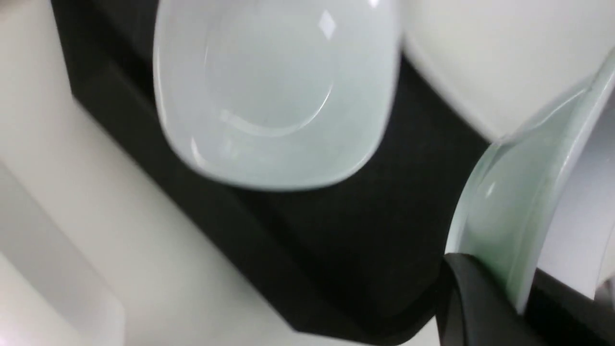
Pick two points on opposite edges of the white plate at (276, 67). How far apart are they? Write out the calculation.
True span ≈ 13.1 cm
Opposite edges: (155, 94), (393, 94)
Span in pixels = 393 − 155 = 238 px
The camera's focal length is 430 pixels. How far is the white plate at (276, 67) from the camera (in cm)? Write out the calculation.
Depth = focal length × true span ÷ span in pixels = 430 × 13.1 ÷ 238 = 23.7 cm
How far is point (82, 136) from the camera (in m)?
0.242
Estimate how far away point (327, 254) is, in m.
0.274
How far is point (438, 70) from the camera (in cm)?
26.1
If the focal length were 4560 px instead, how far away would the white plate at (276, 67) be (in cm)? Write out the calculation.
Depth = focal length × true span ÷ span in pixels = 4560 × 13.1 ÷ 238 = 251.0 cm
